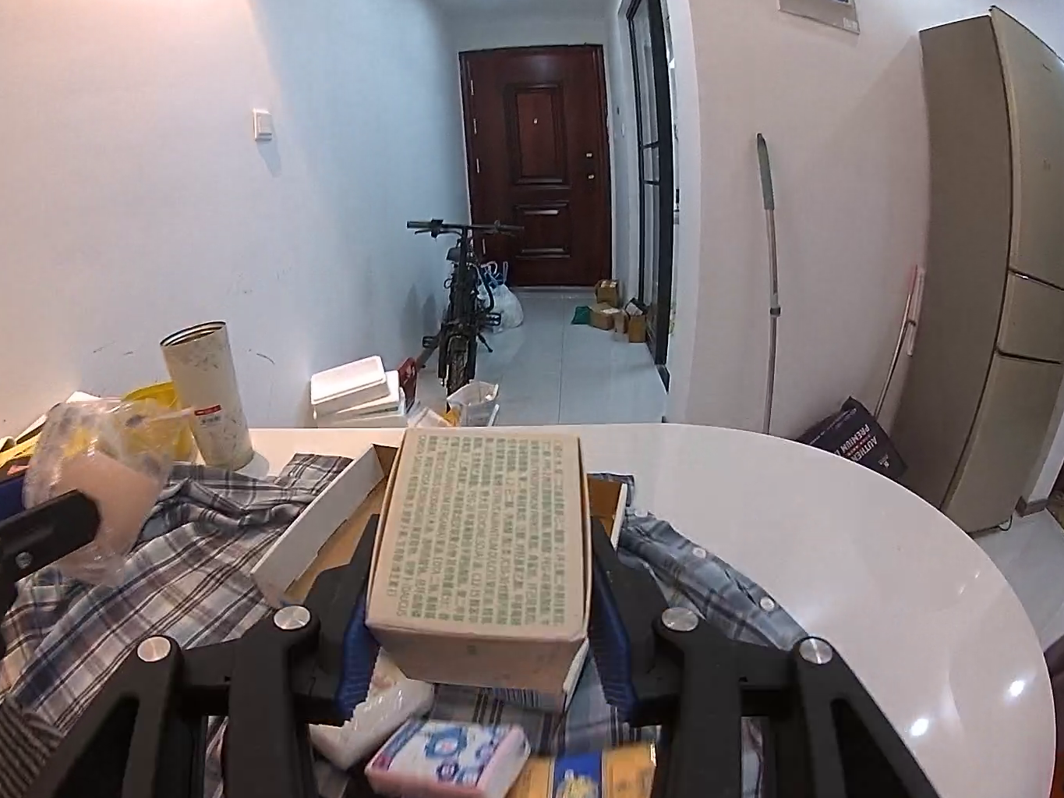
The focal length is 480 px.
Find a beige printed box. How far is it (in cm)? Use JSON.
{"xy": [481, 531], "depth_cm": 9.0}
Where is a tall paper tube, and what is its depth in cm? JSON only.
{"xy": [208, 395], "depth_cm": 46.9}
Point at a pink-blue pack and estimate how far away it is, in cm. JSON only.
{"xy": [450, 753], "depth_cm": 18.9}
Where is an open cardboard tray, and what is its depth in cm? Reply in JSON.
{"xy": [313, 535], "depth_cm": 37.5}
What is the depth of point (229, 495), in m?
0.433
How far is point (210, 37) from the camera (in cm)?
80.9
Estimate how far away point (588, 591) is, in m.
0.080
